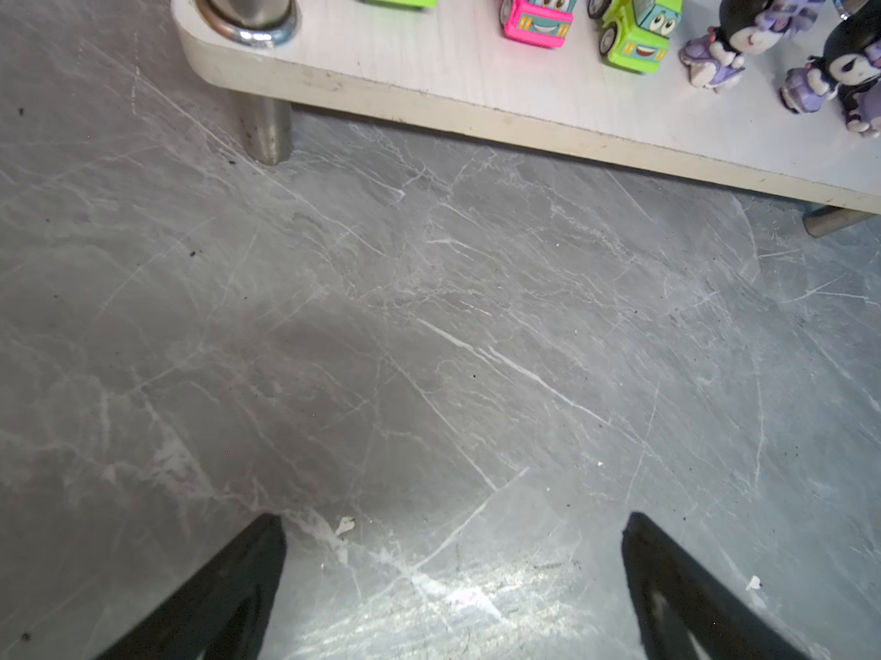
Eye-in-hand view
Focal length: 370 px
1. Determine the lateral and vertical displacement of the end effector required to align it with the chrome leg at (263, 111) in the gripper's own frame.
Approximately 7.8 centimetres left and 9.2 centimetres up.
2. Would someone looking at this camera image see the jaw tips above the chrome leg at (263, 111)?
No.
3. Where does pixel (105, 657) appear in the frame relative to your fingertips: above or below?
In the frame, pixel (105, 657) is below the fingertips.
